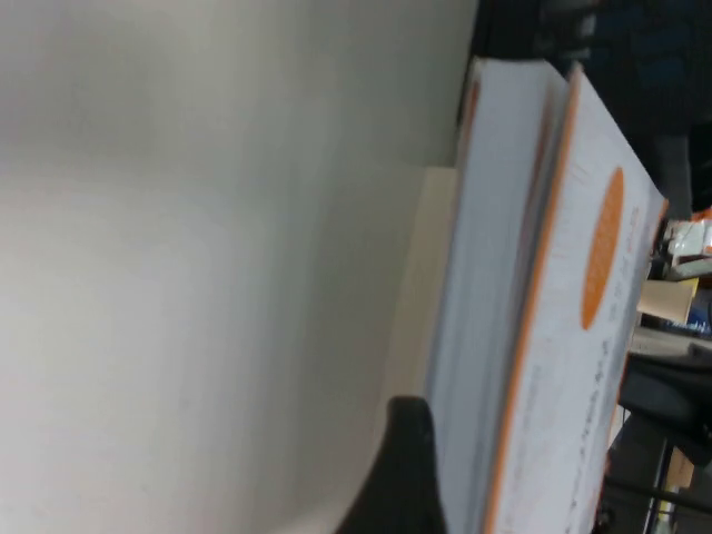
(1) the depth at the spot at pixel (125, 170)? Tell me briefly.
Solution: Somewhere near 0.165 m.
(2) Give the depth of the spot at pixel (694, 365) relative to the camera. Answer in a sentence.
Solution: It's 0.377 m away.
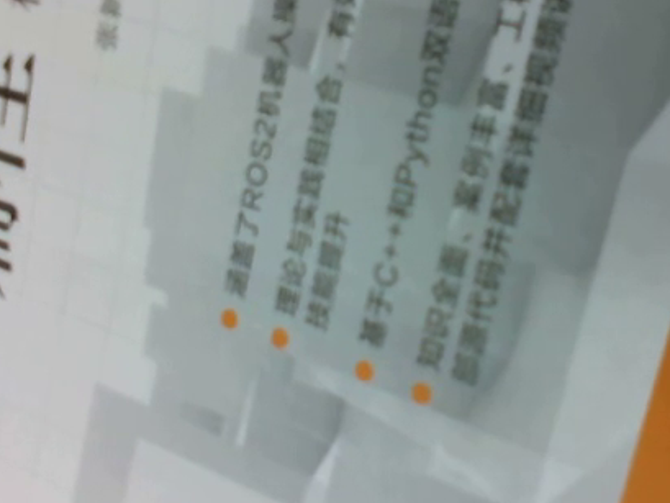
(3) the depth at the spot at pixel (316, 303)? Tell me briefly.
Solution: Somewhere near 0.131 m.
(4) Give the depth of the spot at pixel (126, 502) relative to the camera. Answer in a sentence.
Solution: It's 0.148 m away.
